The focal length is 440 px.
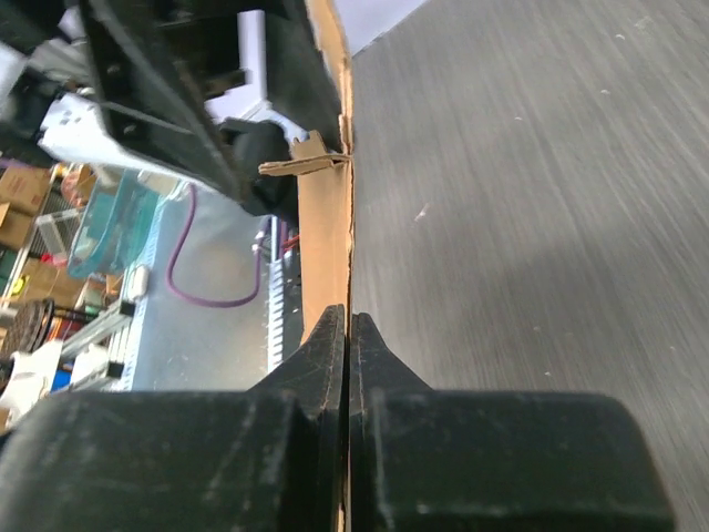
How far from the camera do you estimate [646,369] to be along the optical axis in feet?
0.897

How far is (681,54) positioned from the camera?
329 millimetres

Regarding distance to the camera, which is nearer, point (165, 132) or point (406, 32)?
point (165, 132)

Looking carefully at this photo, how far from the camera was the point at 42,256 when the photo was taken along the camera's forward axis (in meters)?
3.536

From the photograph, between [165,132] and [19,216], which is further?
[19,216]

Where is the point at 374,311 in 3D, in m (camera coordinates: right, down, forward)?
(0.019, 0.046, 0.435)

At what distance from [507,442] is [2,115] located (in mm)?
550

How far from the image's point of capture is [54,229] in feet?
11.047

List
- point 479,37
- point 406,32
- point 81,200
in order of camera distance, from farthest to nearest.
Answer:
point 81,200 > point 406,32 > point 479,37

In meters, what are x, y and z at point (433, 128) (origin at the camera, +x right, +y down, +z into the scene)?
(0.085, -0.151, 0.475)

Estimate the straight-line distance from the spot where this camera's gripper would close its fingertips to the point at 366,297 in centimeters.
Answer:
30.2

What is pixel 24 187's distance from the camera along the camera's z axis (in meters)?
3.618

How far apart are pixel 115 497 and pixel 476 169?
16.66 inches

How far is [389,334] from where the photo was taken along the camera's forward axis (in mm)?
414

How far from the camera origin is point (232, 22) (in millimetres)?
236

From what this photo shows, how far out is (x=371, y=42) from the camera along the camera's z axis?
2.026 ft

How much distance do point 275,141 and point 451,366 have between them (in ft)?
0.940

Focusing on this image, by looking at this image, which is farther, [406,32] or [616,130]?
[406,32]

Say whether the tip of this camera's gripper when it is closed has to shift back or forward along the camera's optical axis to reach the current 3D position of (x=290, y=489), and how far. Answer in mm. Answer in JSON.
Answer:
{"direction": "back", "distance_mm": 108}

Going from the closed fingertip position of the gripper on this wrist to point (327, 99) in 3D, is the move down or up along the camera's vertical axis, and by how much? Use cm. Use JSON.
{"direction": "up", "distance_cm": 10.4}

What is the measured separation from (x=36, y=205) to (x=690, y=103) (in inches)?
175.97

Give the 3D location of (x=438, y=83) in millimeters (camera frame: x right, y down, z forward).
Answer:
(94, -208, 495)

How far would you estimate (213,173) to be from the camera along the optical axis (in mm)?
199

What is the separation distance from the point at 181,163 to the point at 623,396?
297mm

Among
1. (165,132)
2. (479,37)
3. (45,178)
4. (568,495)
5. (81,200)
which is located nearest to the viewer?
(568,495)

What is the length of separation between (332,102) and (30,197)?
14.423 feet

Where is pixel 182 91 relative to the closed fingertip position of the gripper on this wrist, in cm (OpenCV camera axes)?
(-7.1, -9.2, 3.3)
